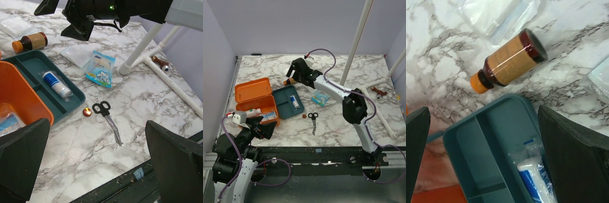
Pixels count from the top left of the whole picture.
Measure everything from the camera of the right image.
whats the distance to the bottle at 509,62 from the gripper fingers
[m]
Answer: approximately 0.089 m
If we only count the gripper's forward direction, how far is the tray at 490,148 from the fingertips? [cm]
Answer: approximately 2.2 cm
